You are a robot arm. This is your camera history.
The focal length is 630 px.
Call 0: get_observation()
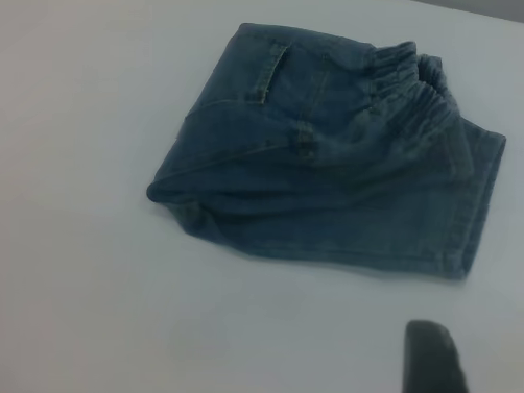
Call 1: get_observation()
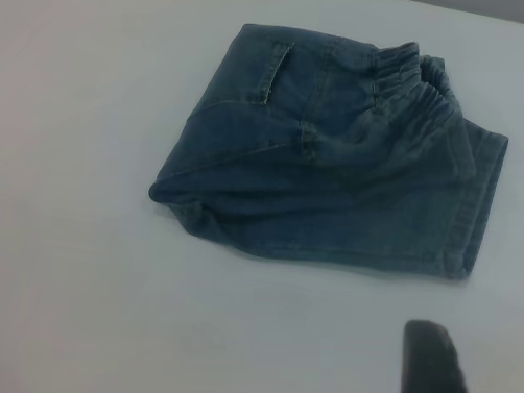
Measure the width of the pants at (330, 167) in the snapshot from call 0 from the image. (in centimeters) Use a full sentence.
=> Measured across, the pants at (330, 167) in the snapshot from call 0 comes to 28.8 cm.
